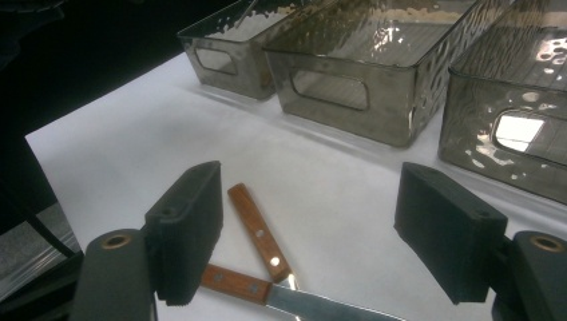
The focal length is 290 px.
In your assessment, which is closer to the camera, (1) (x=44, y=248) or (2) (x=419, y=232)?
(2) (x=419, y=232)

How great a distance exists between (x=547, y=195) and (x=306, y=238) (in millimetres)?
156

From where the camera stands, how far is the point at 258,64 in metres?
0.333

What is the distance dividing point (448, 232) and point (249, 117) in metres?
0.292

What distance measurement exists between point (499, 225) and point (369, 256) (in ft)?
0.432

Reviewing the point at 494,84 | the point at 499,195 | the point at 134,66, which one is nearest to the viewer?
the point at 494,84

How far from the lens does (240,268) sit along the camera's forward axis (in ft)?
0.668

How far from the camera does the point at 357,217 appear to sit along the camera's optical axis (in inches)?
8.34

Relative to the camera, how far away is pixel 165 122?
1.264 feet

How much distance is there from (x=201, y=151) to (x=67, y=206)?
0.490ft

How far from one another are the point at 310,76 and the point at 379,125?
0.253 ft

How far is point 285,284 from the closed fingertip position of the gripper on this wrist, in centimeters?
9.7

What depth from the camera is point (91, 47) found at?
3.160 feet

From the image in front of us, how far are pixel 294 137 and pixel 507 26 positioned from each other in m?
0.199

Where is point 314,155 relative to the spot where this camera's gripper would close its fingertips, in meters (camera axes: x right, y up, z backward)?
(0.021, 0.011, -0.157)

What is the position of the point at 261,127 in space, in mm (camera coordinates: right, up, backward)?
(-24, 36, -324)

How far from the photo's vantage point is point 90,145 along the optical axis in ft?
1.273

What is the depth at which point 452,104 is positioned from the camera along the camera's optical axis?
0.626 ft

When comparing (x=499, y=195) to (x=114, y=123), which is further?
(x=114, y=123)

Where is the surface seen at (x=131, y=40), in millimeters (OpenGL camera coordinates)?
(-541, 428, -1033)

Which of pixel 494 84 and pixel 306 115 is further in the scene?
pixel 306 115

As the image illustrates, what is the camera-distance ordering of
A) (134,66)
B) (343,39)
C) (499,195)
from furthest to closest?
(134,66) > (343,39) > (499,195)

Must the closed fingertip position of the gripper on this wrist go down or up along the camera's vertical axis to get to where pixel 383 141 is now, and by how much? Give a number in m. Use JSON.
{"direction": "up", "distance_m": 0.024}

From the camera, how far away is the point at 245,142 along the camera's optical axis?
0.310m

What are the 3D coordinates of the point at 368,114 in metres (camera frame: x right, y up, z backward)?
(0.072, 0.039, -0.247)

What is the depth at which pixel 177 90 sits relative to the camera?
45.2cm

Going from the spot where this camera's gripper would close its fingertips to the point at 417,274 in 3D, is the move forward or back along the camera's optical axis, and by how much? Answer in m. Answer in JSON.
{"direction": "forward", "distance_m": 0.060}
